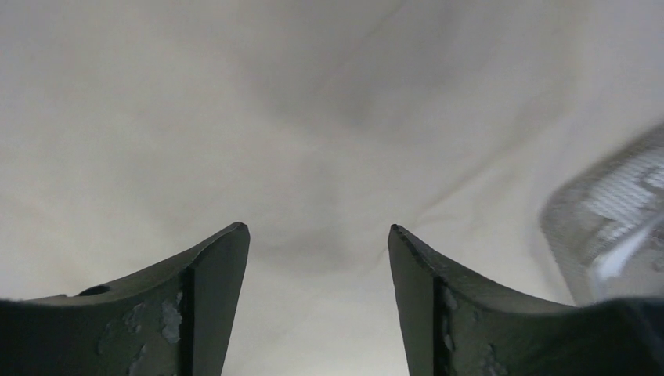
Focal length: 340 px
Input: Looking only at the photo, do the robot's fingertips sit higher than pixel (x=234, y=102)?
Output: nope
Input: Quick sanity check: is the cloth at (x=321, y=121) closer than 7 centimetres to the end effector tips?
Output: nope
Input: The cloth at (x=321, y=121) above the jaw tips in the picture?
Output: yep
